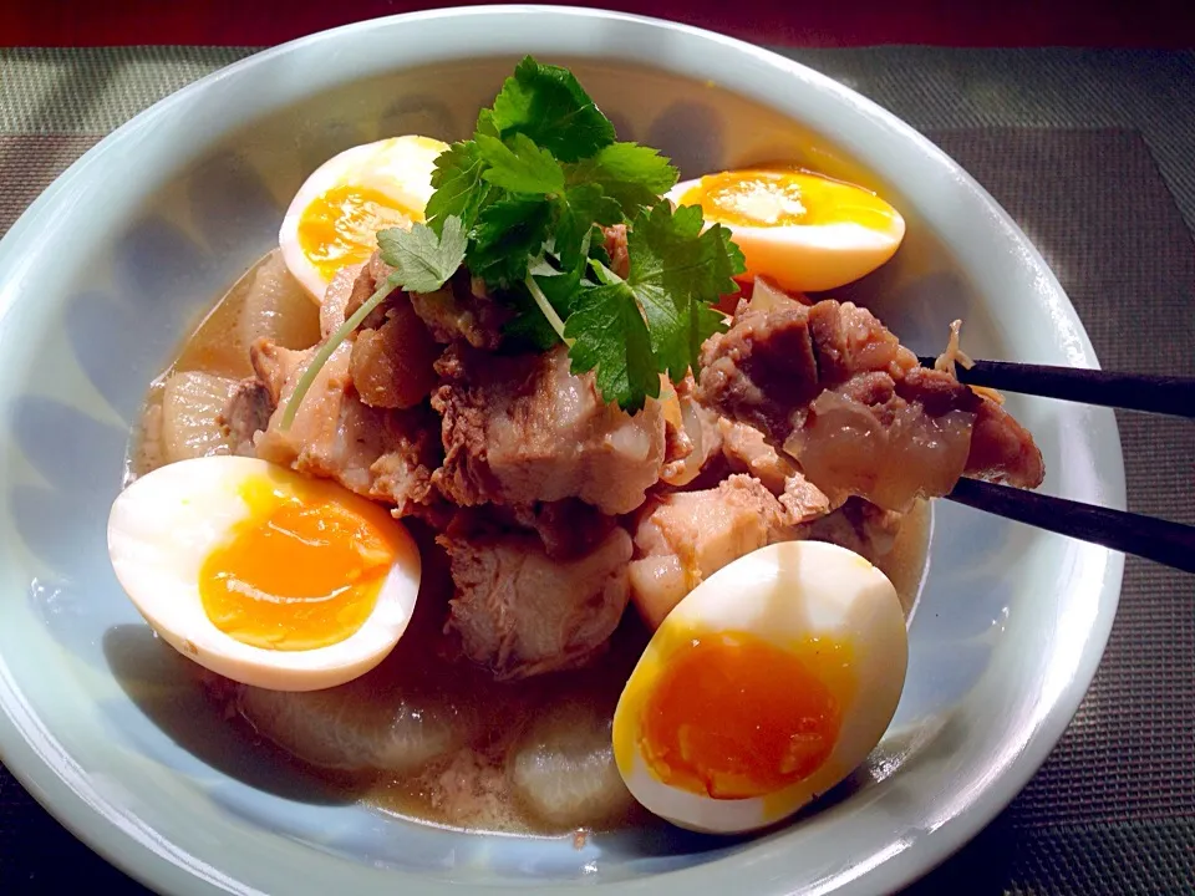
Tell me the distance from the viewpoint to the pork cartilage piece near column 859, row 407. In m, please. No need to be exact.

0.19 metres

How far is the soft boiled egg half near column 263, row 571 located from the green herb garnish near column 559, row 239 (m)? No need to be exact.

0.08 metres

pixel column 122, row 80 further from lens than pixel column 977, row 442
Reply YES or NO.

YES

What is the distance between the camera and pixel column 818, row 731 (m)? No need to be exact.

0.21 metres

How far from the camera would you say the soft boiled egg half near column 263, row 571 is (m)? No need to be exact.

0.22 metres

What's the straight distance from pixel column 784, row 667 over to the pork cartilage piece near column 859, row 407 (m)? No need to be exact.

0.05 metres

